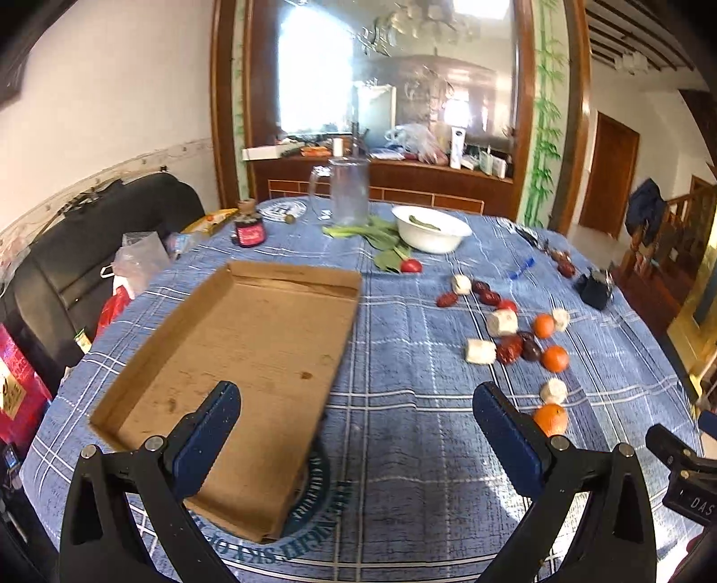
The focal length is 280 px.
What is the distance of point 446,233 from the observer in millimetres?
427

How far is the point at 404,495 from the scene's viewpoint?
165mm

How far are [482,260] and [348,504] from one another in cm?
44.8

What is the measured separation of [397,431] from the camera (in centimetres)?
21.2

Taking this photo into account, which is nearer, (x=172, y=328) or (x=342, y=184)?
(x=172, y=328)

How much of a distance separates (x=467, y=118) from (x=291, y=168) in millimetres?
805

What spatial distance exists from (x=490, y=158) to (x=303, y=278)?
898mm

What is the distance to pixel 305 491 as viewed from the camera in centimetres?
16.9

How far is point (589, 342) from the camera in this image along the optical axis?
289 mm

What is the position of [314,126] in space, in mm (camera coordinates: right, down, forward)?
(-216, -883, 1171)

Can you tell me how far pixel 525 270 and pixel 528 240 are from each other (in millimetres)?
159

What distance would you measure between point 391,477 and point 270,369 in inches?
6.10

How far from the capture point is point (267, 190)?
1243 mm

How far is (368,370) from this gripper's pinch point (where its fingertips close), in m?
0.145

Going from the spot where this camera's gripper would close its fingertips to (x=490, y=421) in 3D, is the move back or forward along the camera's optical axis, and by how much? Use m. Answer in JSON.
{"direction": "back", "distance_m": 0.043}

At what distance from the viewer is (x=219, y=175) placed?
4.241ft

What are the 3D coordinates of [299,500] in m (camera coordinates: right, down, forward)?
(-0.043, 0.147, 0.162)

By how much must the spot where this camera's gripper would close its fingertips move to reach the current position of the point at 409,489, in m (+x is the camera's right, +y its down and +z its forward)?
(0.039, 0.106, 0.039)

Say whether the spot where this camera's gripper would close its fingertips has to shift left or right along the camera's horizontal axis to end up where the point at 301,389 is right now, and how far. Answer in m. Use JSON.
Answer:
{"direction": "left", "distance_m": 0.052}

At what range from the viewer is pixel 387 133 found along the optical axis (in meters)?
1.044

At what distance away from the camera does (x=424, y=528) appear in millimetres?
143

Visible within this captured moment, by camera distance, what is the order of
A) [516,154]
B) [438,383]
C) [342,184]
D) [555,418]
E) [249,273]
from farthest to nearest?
[516,154]
[342,184]
[249,273]
[438,383]
[555,418]

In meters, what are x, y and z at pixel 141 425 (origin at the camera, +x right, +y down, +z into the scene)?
(-0.212, 0.121, 0.188)

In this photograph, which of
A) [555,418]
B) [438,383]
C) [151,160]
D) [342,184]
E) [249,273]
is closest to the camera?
[555,418]

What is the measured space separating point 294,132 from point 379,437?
4.815ft

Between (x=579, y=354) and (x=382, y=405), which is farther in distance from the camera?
(x=579, y=354)

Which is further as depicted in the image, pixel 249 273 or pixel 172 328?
pixel 249 273
